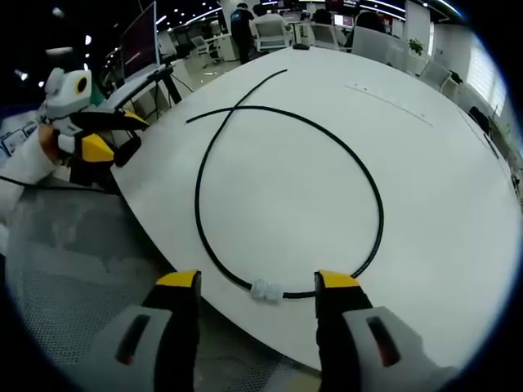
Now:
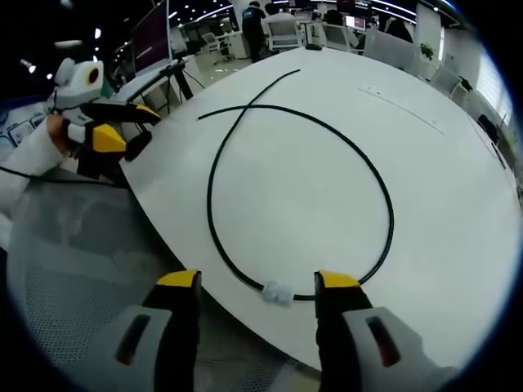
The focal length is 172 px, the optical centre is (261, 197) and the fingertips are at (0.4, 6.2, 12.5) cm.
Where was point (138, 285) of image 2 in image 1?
[132, 289]
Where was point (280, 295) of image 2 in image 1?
[268, 294]
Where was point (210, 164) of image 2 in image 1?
[197, 167]
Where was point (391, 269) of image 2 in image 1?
[382, 264]
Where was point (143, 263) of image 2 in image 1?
[137, 269]
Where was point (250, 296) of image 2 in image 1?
[239, 295]
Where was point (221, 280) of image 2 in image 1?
[210, 281]
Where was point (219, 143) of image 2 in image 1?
[206, 145]
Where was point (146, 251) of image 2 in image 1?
[140, 257]
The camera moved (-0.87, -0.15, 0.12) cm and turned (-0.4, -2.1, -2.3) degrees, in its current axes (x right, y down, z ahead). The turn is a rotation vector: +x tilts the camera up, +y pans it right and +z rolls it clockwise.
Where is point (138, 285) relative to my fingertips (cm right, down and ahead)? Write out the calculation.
Match in image 1: (132, 289)
Lens distortion: too large to triangulate
Depth ≈ 14.5 cm
Right of the camera ≈ -14.5 cm
Down from the camera ≈ 10.4 cm
Offset = (right, down, depth) - fingertips = (-14.5, 10.4, 14.5) - (0.4, 6.2, 12.5) = (-14.9, 4.2, 2.0) cm
Is that point where the fingertips would close? no
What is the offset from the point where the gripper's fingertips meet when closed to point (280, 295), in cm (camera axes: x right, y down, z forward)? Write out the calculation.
Match in image 1: (268, 294)
Lens distortion: large, but it has little effect on this depth
With the camera's turn undone = (268, 294) rotated by (0.4, 2.1, 2.3) degrees = (270, 293)
Parallax in x = 270 - 280 = -10 px
Pixels from centre = 270 - 261 = 9 px
Depth = (focal length × move right - pixels from centre × move ahead) / parallax = (172 × (-0.87) - 9 × 0.12) / (-10) = (-149.64 - 1.08) / (-10) = -150.72 / (-10) = 15.1 cm
Right of the camera ≈ 1.9 cm
Down from the camera ≈ 9.7 cm
Offset = (right, down, depth) - fingertips = (1.9, 9.7, 15.1) - (0.4, 6.2, 12.5) = (1.5, 3.5, 2.6) cm
Is that point where the fingertips would close? no
